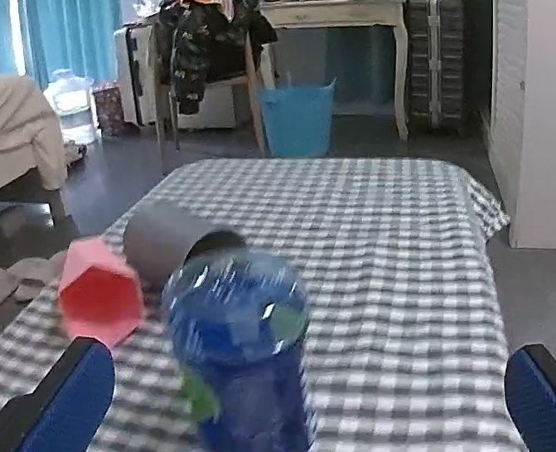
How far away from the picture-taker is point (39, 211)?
2016 millimetres

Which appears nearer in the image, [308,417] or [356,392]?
[308,417]

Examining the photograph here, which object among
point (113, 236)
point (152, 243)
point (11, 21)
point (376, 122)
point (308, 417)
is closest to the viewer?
point (308, 417)

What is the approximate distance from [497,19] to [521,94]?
2.264 ft

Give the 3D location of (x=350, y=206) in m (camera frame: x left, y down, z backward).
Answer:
(-0.079, -0.021, -0.558)

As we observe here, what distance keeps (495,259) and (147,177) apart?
1.546 m

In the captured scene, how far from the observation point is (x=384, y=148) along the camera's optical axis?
2348 mm

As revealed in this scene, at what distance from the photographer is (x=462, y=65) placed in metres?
2.266

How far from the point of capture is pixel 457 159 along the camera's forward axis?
2.131 metres

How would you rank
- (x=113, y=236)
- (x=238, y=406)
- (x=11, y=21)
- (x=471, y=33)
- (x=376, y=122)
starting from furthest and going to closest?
(x=11, y=21) → (x=376, y=122) → (x=471, y=33) → (x=113, y=236) → (x=238, y=406)

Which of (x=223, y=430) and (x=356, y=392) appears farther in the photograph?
(x=356, y=392)

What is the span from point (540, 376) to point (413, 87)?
2500 mm

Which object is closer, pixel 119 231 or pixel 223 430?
pixel 223 430

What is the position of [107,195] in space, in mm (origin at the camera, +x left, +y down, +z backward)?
(741, -127, -2130)

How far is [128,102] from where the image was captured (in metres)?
2.934

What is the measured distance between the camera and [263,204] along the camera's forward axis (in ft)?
1.922

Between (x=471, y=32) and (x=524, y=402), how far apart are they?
2.560m

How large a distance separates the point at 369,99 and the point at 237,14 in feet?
3.766

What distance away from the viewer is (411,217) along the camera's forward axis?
0.519m

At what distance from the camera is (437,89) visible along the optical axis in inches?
92.58

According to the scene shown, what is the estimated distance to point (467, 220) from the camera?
1.642 ft

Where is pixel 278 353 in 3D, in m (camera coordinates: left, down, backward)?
(0.000, 0.057, -0.225)

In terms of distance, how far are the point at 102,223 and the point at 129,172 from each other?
55.5 centimetres
